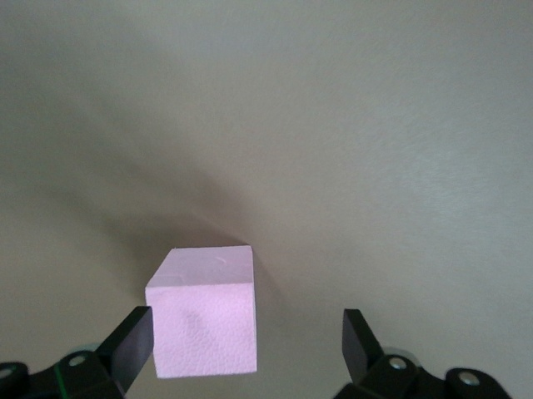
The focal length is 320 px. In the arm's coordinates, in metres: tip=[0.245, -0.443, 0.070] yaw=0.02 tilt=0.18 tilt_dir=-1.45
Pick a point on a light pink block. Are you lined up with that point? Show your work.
Light pink block: pixel (204, 320)
Going straight down, the gripper lands at: (249, 309)
Offset right in the picture ≈ -0.025 m
Offset up in the picture ≈ -0.004 m
Picture right, in the arm's axes = (cos(yaw), sin(yaw)) = (cos(0.02), sin(0.02)) = (1.000, 0.020)
Picture up, in the arm's axes = (-sin(yaw), cos(yaw)) = (-0.020, 1.000)
Move = offset right · picture right + offset up · picture up = -0.025 · (1.000, 0.020) + (-0.004) · (-0.020, 1.000) = (-0.025, -0.005) m
New position = tip + move = (0.245, -0.443) + (-0.025, -0.005) = (0.220, -0.448) m
Length of the move = √((-0.025)² + (-0.005)²) = 0.025 m
Lined up (within 0.02 m)? 0.025 ≥ 0.02, so no
